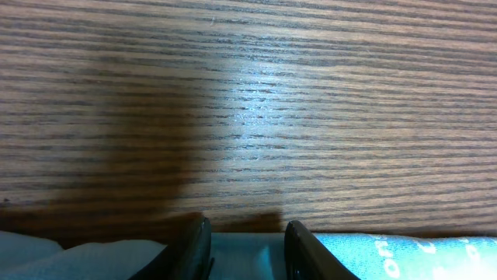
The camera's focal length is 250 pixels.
Which way is the cloth near (380,257) from the fingertips, left or right, and how far?
A: 57mm to the left
B: 57mm to the right
B
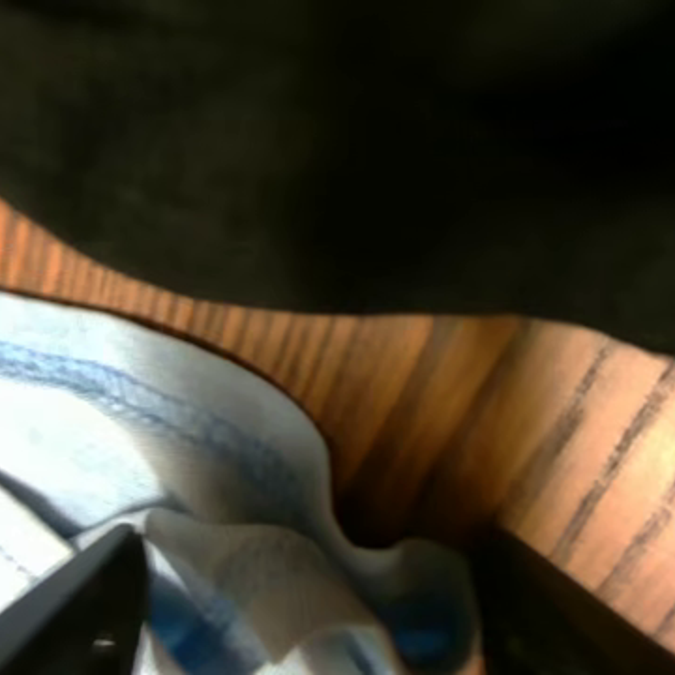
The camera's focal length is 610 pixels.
Which way is the black garment near (623,169) from the fingertips, left or right, and how far?
A: 38mm to the right
B: 38mm to the left
A
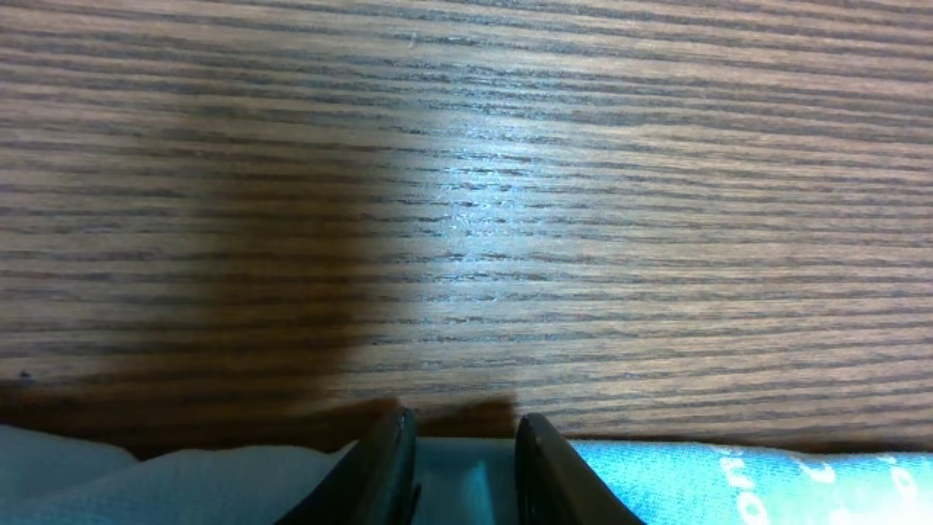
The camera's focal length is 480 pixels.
Which way is the cloth near (73,481) from the fingertips, left or right, and how far?
A: 66mm to the left
B: 66mm to the right
A
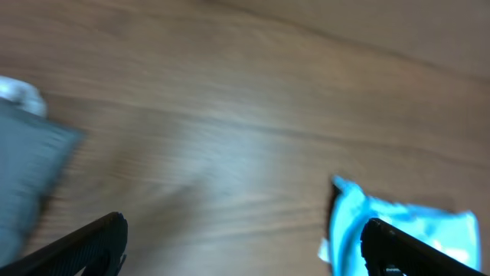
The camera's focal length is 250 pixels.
Which way is the grey garment near (38,142) from the fingertips, left or right, and how far?
A: 183mm to the right
B: 183mm to the left
B
